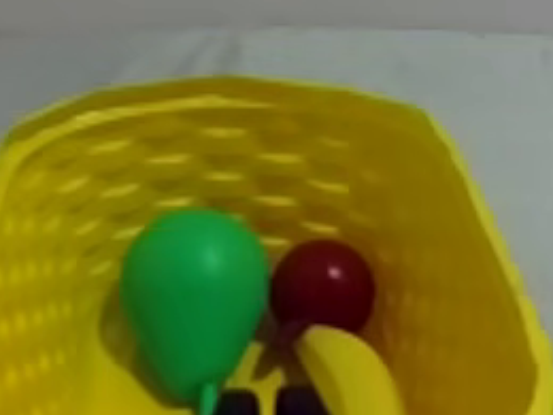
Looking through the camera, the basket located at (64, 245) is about 14.6 inches away.
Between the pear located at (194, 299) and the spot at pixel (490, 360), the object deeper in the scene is the pear located at (194, 299).
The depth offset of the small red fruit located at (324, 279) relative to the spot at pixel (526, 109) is -7.9 inches.
